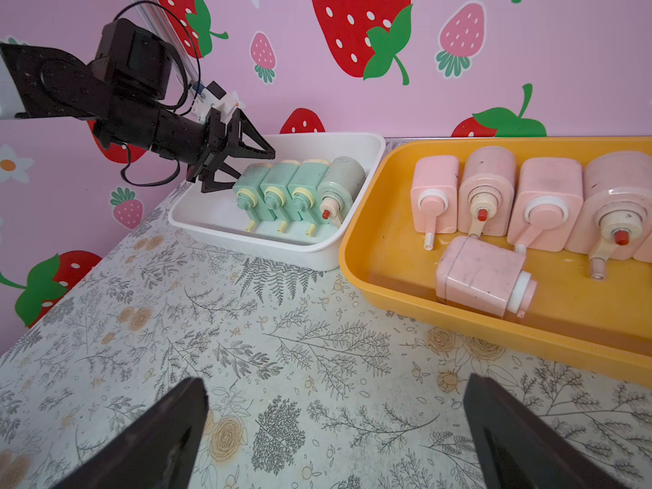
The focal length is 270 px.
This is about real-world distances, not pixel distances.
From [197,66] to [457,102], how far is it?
636 mm

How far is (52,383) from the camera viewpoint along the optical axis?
428 mm

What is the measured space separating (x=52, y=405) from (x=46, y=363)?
93mm

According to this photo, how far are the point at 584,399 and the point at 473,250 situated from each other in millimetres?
145

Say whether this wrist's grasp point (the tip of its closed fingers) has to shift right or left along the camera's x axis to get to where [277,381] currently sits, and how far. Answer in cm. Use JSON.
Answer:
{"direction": "left", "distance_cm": 5.9}

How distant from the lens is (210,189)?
18.55 inches

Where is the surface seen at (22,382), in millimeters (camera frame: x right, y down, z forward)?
(-478, 203, 449)

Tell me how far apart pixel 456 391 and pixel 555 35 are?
459 millimetres

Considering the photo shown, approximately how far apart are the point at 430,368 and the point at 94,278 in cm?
65.0

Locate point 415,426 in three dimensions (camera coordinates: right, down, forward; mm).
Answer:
(82, 157, 254)

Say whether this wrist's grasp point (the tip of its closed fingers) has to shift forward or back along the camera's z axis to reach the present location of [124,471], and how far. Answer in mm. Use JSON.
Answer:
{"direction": "back", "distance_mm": 31}

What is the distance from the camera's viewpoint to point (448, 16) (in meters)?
0.408

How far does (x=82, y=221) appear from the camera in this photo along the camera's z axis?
1.966 feet

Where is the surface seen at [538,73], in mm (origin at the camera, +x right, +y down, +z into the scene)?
(324, -243, 404)

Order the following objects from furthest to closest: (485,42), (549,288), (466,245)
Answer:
1. (485,42)
2. (549,288)
3. (466,245)

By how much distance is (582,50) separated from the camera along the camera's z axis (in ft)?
1.195

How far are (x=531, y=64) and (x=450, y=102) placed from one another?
122mm

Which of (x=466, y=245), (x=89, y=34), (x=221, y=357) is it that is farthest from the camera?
(x=89, y=34)

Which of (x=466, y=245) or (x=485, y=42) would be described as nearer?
(x=466, y=245)

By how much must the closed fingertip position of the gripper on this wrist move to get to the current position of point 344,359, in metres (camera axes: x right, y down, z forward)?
(0.017, 0.072, 0.216)

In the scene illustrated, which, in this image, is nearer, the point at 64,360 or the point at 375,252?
the point at 375,252

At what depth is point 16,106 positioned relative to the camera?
268mm

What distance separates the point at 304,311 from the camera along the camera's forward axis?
0.368 meters

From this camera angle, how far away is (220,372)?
0.352 metres

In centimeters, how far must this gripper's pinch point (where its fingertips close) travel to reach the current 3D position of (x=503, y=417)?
5.1

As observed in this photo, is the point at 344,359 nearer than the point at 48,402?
Yes

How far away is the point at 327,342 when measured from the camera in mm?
331
